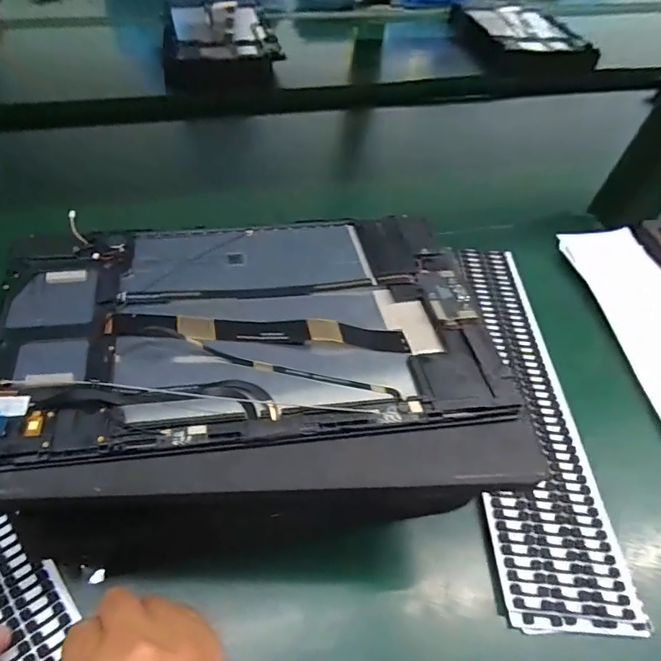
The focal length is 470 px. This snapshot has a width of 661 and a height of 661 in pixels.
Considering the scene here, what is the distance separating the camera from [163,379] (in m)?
0.205

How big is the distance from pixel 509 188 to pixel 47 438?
0.873m

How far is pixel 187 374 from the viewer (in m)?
0.209

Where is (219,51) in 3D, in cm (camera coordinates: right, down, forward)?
(-16.0, -37.5, 68.7)

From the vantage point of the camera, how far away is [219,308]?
24.2cm

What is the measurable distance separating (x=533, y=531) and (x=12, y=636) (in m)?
0.285

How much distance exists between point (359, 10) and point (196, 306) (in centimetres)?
92.8

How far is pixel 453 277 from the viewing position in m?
0.276

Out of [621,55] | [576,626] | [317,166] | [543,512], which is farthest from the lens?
[317,166]

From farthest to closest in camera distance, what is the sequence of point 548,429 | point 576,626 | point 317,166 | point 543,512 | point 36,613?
point 317,166
point 548,429
point 543,512
point 576,626
point 36,613

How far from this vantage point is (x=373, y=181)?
108.0 cm

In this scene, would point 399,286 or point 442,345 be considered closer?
point 442,345

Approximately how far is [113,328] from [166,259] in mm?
60

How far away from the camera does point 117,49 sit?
1.209m

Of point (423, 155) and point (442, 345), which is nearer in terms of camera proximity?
point (442, 345)

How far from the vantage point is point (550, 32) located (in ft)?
2.877

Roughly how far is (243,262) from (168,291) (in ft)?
0.154

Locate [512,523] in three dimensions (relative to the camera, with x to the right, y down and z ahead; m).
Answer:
(0.103, 0.114, 0.278)

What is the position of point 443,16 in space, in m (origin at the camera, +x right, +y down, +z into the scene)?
(0.187, -0.548, 0.961)

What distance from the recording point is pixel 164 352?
0.701 ft

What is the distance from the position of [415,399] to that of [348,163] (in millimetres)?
1038

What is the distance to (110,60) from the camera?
1.227 metres

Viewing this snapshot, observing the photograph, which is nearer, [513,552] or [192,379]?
[192,379]
